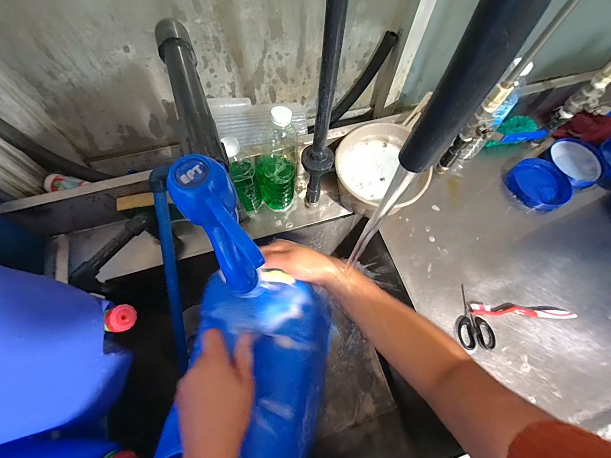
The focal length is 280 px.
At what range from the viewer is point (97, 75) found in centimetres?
44.5

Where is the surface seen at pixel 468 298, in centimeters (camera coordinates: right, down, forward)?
(29.6, 12.7, 50.4)

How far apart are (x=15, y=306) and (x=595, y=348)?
0.82 m

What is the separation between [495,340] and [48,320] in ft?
2.09

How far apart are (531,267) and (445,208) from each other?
0.631ft

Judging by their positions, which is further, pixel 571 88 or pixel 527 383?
pixel 571 88

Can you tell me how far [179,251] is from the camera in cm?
55.8

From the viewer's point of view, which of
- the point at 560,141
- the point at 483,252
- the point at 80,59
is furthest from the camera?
the point at 560,141

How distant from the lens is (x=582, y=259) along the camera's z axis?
0.55 m

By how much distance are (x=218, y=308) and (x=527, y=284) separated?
55.7 cm

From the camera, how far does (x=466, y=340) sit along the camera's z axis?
47.5cm

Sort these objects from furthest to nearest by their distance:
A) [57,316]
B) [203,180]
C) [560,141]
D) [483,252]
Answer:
[560,141] > [483,252] > [57,316] > [203,180]

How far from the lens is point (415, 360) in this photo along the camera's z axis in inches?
14.20

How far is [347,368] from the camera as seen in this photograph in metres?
0.76

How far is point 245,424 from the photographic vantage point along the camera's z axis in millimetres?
288

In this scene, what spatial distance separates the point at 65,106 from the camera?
0.48 meters

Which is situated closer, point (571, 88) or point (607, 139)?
point (571, 88)

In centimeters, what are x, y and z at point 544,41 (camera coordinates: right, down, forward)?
(32.6, -25.6, 37.8)

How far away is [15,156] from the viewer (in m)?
0.51

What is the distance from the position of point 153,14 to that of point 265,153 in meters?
0.25

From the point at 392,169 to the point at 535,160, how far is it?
34.1 centimetres

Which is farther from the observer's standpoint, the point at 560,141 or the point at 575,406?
the point at 560,141

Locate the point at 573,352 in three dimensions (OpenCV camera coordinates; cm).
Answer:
(46.1, 21.2, 47.5)
